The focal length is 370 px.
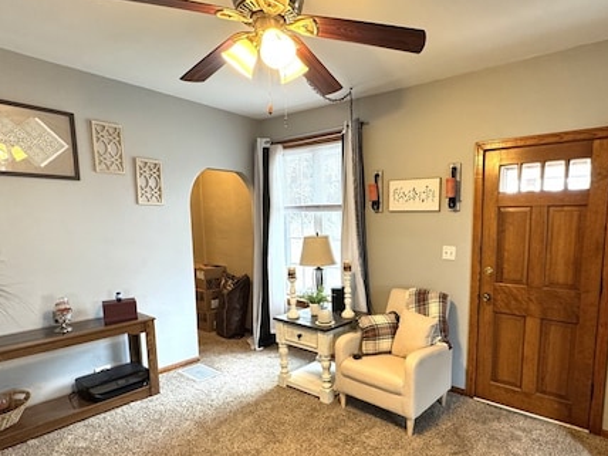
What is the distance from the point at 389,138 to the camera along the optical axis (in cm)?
322

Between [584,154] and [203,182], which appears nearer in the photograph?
[584,154]

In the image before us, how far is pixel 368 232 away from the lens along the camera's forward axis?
134 inches

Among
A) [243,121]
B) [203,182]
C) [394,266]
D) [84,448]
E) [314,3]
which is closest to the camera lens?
[314,3]

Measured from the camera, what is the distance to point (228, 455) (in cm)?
226

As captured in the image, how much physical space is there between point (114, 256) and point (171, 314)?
2.46 ft

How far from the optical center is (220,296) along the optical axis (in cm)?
493

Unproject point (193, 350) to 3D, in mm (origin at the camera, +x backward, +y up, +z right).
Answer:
(-3875, -1277, -1087)

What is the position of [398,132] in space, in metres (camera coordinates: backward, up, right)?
(-3.15, 0.80, 0.84)

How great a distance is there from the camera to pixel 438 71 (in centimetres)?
277

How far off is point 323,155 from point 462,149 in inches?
59.7

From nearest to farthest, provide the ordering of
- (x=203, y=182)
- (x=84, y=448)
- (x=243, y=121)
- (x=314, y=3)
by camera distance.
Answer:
(x=314, y=3) → (x=84, y=448) → (x=243, y=121) → (x=203, y=182)

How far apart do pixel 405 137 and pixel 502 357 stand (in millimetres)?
1958

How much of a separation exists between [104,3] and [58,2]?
23 centimetres

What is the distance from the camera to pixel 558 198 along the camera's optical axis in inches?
89.0

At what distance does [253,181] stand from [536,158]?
2844 millimetres

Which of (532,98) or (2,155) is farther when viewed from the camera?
(2,155)

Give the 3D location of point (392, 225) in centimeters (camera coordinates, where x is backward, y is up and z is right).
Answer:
(-321, 1, 82)

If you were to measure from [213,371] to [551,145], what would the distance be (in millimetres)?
3439

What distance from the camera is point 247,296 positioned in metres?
4.73

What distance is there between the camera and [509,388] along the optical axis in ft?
8.14

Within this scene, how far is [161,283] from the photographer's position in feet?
12.0
